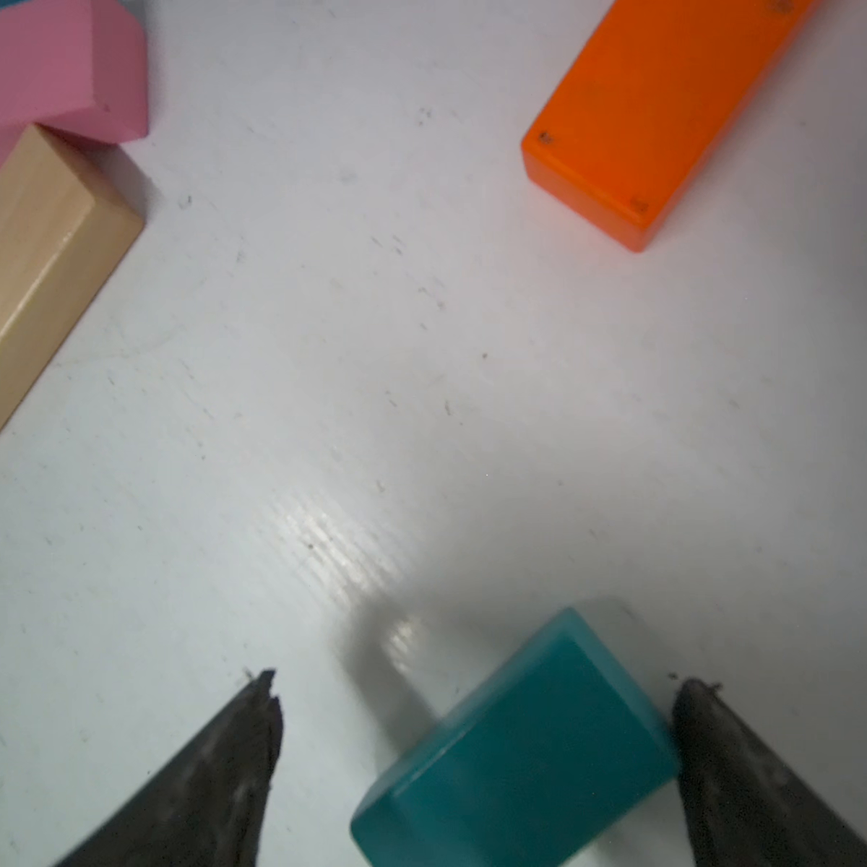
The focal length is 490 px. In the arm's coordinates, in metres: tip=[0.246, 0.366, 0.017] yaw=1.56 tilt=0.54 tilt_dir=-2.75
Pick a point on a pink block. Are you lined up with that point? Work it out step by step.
Pink block: pixel (47, 61)
Where the gripper would land: (484, 712)
Gap right in the image ≈ -0.102 m
Gap up in the image ≈ 0.132 m
Image right, in the arm's axes = (cos(yaw), sin(yaw)) = (cos(1.56), sin(1.56)) = (0.011, 1.000)
Image up, in the arm's axes = (-sin(yaw), cos(yaw)) = (-1.000, 0.011)
Move = gap right × image right + gap up × image up = -0.102 × (0.011, 1.000) + 0.132 × (-1.000, 0.011) = (-0.133, -0.101) m
Target = tip + move = (0.246, 0.366) + (-0.133, -0.101) = (0.113, 0.265) m
Distance to move = √((-0.133)² + (-0.101)²) = 0.167 m
Lined up (within 0.02 m)? 0.167 ≥ 0.02, so no
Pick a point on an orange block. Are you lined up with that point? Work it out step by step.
Orange block: pixel (668, 67)
Where the gripper would land: (484, 712)
Gap right in the image ≈ 0.033 m
Gap up in the image ≈ 0.108 m
Image right, in the arm's axes = (cos(yaw), sin(yaw)) = (cos(1.56), sin(1.56)) = (0.011, 1.000)
Image up, in the arm's axes = (-sin(yaw), cos(yaw)) = (-1.000, 0.011)
Move = gap right × image right + gap up × image up = 0.033 × (0.011, 1.000) + 0.108 × (-1.000, 0.011) = (-0.108, 0.034) m
Target = tip + move = (0.246, 0.366) + (-0.108, 0.034) = (0.138, 0.400) m
Distance to move = √((-0.108)² + 0.034²) = 0.113 m
Lined up (within 0.02 m)? 0.113 ≥ 0.02, so no
